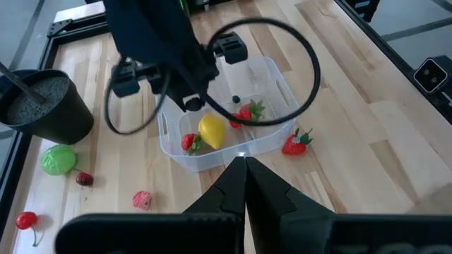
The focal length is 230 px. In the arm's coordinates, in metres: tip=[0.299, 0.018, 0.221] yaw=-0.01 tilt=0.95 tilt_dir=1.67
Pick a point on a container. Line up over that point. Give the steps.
Container: pixel (250, 80)
Spot straight below the gripper: (261, 240)
Gap right in the image ≈ 0.000 m
Gap up in the image ≈ 0.282 m
Image right, in the arm's axes = (cos(yaw), sin(yaw)) = (cos(-0.01), sin(-0.01)) = (1.000, -0.010)
Image up, in the arm's axes = (-sin(yaw), cos(yaw)) = (0.010, 1.000)
Move = gap right × image right + gap up × image up = 0.000 × (1.000, -0.010) + 0.282 × (0.010, 1.000) = (0.003, 0.282) m
Target = tip + move = (0.299, 0.018) + (0.003, 0.282) = (0.302, 0.300) m
Length of the move = √(0.003² + 0.282²) = 0.282 m
Lined up before the move (within 0.02 m)? 0.282 ≥ 0.02, so no
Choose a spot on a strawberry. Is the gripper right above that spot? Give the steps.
Strawberry: pixel (294, 147)
Spot straight below the gripper: (261, 240)
Gap right in the image ≈ 0.058 m
Gap up in the image ≈ 0.125 m
Image right, in the arm's axes = (cos(yaw), sin(yaw)) = (cos(-0.01), sin(-0.01)) = (1.000, -0.010)
Image up, in the arm's axes = (-sin(yaw), cos(yaw)) = (0.010, 1.000)
Move = gap right × image right + gap up × image up = 0.058 × (1.000, -0.010) + 0.125 × (0.010, 1.000) = (0.059, 0.124) m
Target = tip + move = (0.299, 0.018) + (0.059, 0.124) = (0.358, 0.142) m
Length of the move = √(0.059² + 0.124²) = 0.137 m
Lined up (within 0.02 m)? 0.137 ≥ 0.02, so no
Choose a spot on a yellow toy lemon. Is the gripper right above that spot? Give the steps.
Yellow toy lemon: pixel (210, 126)
Spot straight below the gripper: (261, 240)
Gap right in the image ≈ -0.066 m
Gap up in the image ≈ 0.159 m
Image right, in the arm's axes = (cos(yaw), sin(yaw)) = (cos(-0.01), sin(-0.01)) = (1.000, -0.010)
Image up, in the arm's axes = (-sin(yaw), cos(yaw)) = (0.010, 1.000)
Move = gap right × image right + gap up × image up = -0.066 × (1.000, -0.010) + 0.159 × (0.010, 1.000) = (-0.064, 0.160) m
Target = tip + move = (0.299, 0.018) + (-0.064, 0.160) = (0.235, 0.178) m
Length of the move = √((-0.064)² + 0.160²) = 0.172 m
Lined up (within 0.02 m)? 0.172 ≥ 0.02, so no
